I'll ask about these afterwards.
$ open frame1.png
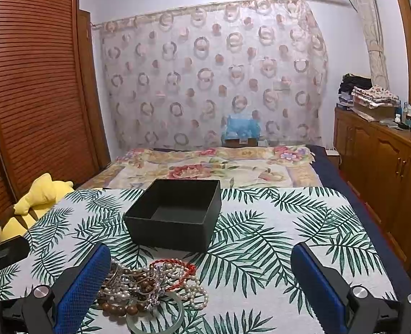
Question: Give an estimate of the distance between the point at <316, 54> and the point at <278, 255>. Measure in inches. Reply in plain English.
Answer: Around 85.3 inches, point to point.

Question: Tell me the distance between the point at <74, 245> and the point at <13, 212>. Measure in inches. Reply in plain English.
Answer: ~19.5 inches

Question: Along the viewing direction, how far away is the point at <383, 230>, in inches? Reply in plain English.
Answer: 44.5 inches or so.

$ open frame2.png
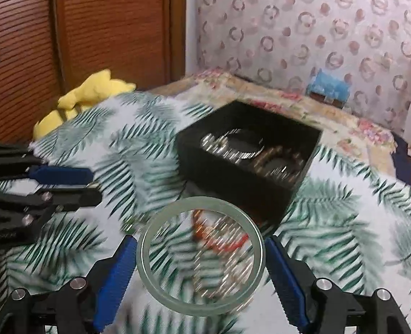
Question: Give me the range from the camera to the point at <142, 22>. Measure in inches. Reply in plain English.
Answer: I'd estimate 39.8 inches.

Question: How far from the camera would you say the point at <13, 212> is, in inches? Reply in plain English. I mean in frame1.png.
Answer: It's about 21.9 inches away.

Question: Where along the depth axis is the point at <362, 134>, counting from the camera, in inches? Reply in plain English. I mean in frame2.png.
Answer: The point at <362, 134> sits about 39.3 inches away.

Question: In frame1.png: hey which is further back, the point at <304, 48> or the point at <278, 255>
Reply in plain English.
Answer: That's the point at <304, 48>.

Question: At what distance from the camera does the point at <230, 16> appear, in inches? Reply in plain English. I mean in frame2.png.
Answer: 70.7 inches.

